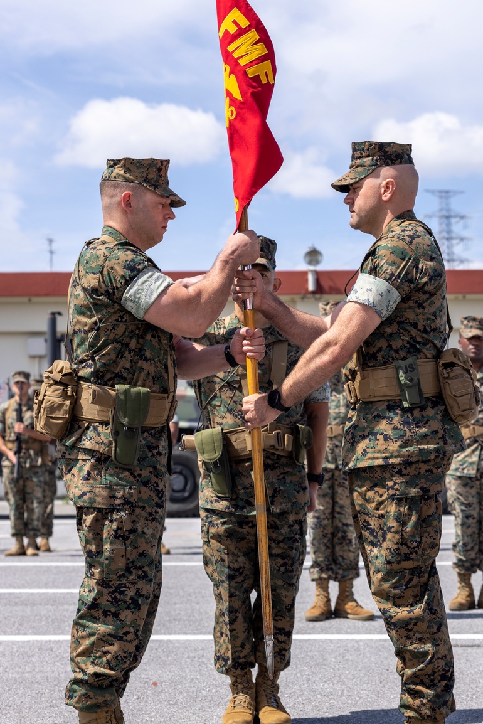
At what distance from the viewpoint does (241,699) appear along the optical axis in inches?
165

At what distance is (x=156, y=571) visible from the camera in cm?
361

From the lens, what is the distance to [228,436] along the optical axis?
4.35 metres

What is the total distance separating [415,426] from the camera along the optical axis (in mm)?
3544

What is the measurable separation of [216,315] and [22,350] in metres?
19.2

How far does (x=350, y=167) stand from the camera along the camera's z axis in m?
3.84

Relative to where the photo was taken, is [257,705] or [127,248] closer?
[127,248]

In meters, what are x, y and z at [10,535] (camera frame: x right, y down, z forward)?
(-2.97, 2.23, 12.22)

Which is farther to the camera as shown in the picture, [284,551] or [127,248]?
[284,551]

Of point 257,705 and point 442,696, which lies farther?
point 257,705

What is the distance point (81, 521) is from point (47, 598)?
4347 millimetres

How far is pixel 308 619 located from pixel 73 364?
11.8 feet

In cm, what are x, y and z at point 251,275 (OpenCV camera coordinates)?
(4, -36, 395)

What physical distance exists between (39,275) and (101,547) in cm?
1938

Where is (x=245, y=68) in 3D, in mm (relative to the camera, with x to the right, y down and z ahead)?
(18, -1285, 4092)

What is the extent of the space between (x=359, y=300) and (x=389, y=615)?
1.17 meters

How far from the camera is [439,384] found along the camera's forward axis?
11.8 ft

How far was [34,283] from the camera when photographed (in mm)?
22135

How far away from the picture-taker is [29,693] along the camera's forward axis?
4.72 metres

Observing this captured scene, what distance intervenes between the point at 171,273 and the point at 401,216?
59.2ft

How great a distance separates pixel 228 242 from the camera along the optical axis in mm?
3685
